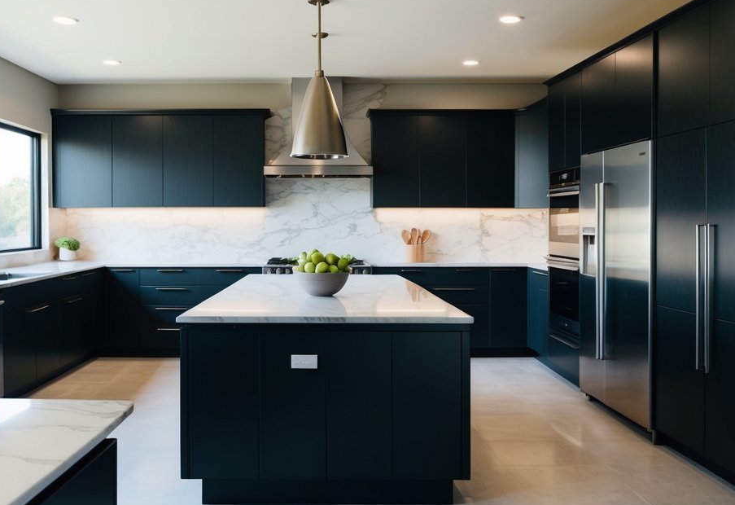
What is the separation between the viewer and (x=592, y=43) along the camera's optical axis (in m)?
4.84

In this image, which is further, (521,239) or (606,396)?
(521,239)

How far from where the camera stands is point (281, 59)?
5.18m

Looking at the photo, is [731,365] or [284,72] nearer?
[731,365]

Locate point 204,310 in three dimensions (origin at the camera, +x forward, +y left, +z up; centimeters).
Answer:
(274, 73, -26)

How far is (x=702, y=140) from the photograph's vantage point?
3.12 meters

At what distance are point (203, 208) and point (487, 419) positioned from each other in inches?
139

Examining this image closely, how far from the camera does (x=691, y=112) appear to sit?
126 inches

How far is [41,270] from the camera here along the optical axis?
4957mm

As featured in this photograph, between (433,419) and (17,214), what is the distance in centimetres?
453

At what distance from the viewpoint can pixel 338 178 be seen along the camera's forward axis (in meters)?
6.20

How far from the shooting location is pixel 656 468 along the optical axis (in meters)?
3.26

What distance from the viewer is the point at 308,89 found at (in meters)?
3.01

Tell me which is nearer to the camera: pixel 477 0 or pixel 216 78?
pixel 477 0

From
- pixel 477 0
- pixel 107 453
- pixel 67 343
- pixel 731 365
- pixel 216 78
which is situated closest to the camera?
pixel 107 453

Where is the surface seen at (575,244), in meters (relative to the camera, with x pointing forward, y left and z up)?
(4.70, -1.56, 0.06)

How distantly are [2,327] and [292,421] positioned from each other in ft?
7.90

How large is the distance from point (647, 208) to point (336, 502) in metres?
2.36

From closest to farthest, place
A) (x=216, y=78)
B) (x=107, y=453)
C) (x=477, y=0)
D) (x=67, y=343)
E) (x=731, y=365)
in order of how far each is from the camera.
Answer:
(x=107, y=453)
(x=731, y=365)
(x=477, y=0)
(x=67, y=343)
(x=216, y=78)

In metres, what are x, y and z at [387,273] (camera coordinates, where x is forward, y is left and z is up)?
(5.89, -0.19, -0.20)

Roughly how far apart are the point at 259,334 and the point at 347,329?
1.28ft

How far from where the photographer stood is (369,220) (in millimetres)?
6236

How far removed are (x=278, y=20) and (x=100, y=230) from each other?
318 centimetres
